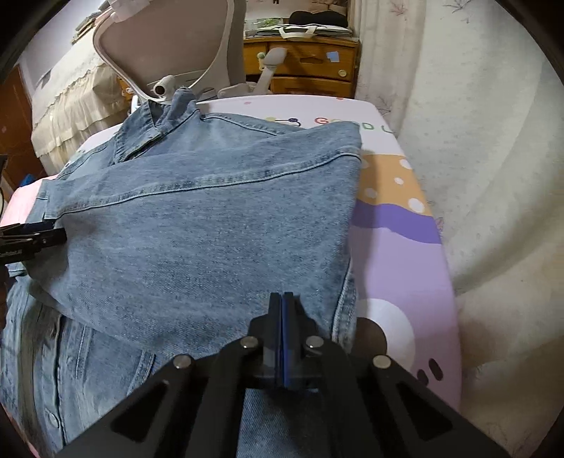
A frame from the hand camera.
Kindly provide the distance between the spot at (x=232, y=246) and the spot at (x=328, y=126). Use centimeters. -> Roughly 14.3 cm
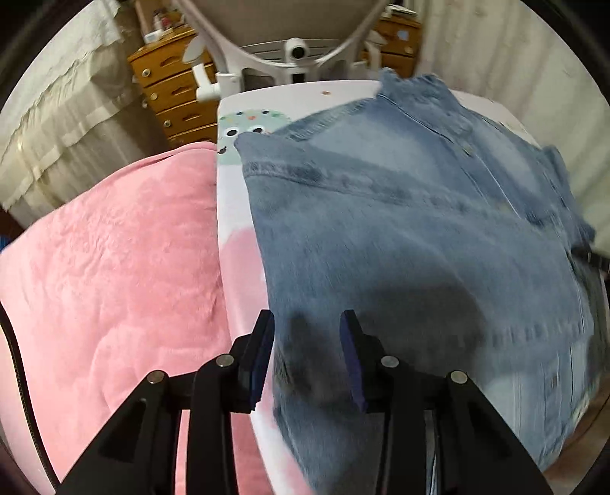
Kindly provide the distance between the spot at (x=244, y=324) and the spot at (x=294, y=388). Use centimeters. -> Roughly 6.4 cm
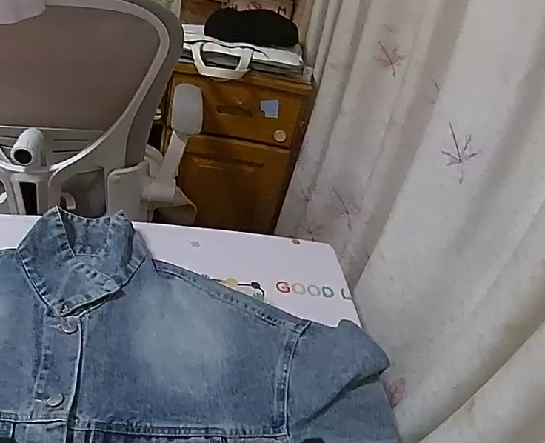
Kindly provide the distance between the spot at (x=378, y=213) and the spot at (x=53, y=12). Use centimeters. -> Roughly 62.8 cm
